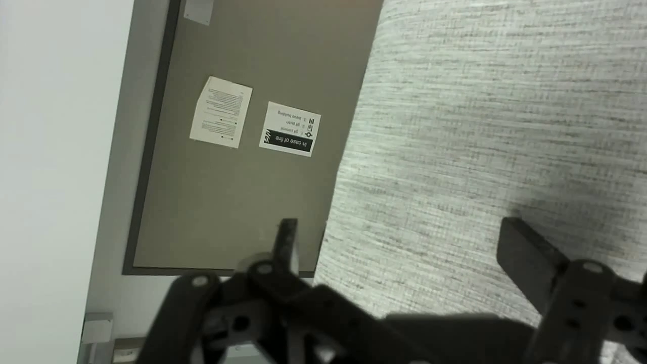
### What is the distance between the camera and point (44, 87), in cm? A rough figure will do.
112 cm

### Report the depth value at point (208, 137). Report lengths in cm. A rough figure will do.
186 cm

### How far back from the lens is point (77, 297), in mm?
1314 mm

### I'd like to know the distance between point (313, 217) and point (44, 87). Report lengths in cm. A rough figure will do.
141 cm

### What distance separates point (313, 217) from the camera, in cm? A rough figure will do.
219 cm

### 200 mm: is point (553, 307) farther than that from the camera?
no

